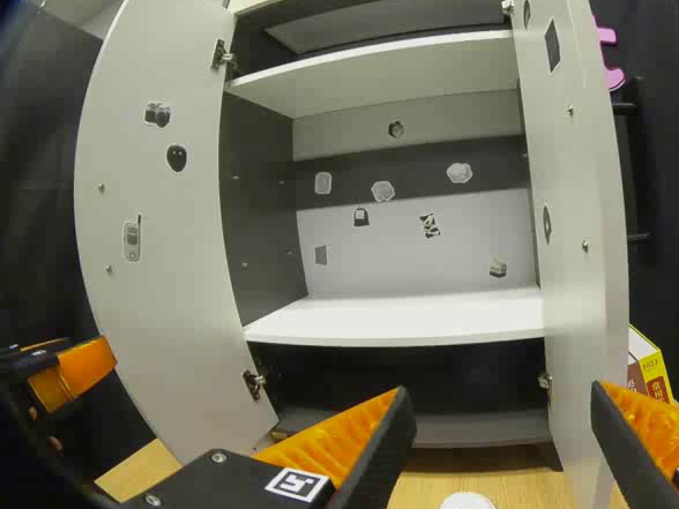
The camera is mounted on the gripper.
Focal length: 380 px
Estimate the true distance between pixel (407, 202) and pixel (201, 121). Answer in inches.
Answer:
17.8
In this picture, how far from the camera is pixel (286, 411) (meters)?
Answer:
0.714
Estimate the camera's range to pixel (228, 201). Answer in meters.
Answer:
0.635
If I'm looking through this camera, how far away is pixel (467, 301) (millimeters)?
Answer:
624
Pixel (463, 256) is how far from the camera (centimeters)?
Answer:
72.5
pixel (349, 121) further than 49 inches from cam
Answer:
No.
